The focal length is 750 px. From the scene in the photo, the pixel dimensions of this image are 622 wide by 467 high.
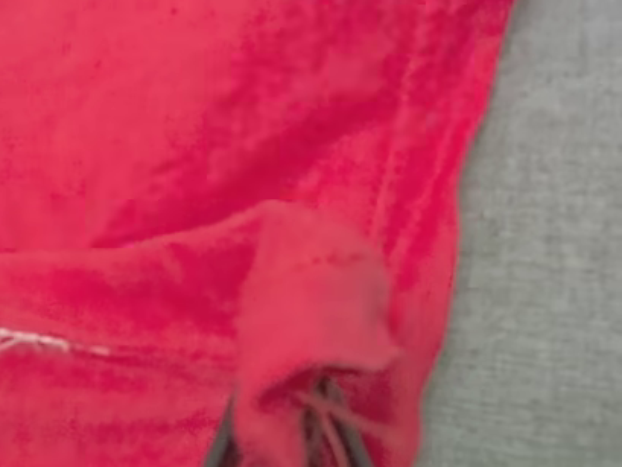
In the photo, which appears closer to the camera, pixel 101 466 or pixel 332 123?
pixel 101 466

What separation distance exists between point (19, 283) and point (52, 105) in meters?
0.041

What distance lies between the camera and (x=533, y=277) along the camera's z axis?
0.428 feet

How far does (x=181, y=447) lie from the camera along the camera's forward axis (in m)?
0.118

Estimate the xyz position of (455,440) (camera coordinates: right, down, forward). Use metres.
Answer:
(0.023, 0.033, 0.117)

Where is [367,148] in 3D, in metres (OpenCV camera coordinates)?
(0.010, -0.015, 0.143)

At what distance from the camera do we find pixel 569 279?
0.426ft

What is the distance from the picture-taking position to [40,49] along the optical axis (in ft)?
0.531

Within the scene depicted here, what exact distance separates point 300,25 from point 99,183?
4.8cm

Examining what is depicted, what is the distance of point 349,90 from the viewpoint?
0.145 m

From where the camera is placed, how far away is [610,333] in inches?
4.92

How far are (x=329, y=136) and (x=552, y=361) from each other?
2.26 inches

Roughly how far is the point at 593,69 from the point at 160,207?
8.8cm

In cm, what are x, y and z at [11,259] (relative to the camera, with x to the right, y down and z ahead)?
(-5.4, 0.5, 13.4)

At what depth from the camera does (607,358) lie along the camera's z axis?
0.123 metres

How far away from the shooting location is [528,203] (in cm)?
13.8

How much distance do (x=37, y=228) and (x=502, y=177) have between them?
0.087m

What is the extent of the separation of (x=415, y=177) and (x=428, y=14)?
3.4cm

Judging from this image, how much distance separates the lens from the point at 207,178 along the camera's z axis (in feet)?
0.457
